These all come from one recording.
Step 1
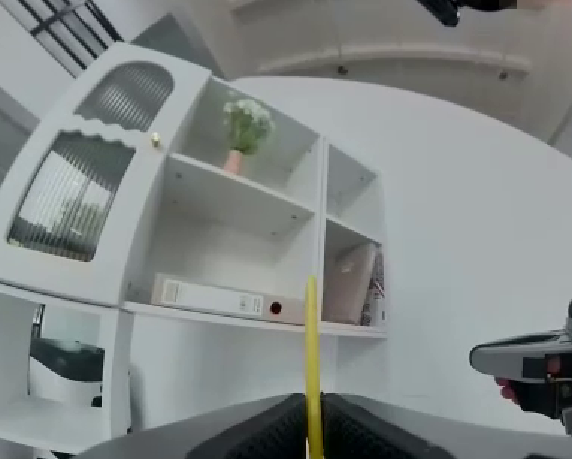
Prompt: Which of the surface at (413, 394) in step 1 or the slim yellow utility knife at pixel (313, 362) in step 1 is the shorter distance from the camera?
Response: The closer one is the slim yellow utility knife at pixel (313, 362) in step 1.

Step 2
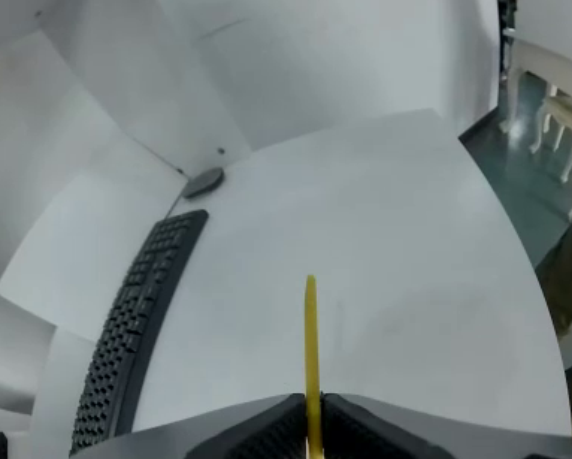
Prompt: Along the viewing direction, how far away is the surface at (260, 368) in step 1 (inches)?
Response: The camera is 34.8 inches from the surface at (260, 368) in step 1.

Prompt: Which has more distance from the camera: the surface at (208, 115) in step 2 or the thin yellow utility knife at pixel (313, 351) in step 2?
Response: Looks like the surface at (208, 115) in step 2.

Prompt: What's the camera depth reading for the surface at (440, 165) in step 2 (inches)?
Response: 10.0 inches from the camera.

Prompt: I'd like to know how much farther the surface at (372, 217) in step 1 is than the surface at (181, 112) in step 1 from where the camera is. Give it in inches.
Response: Roughly 12.7 inches farther from the camera.

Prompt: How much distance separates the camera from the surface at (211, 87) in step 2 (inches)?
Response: 15.7 inches, roughly.

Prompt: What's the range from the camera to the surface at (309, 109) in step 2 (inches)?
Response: Estimated at 28.2 inches.

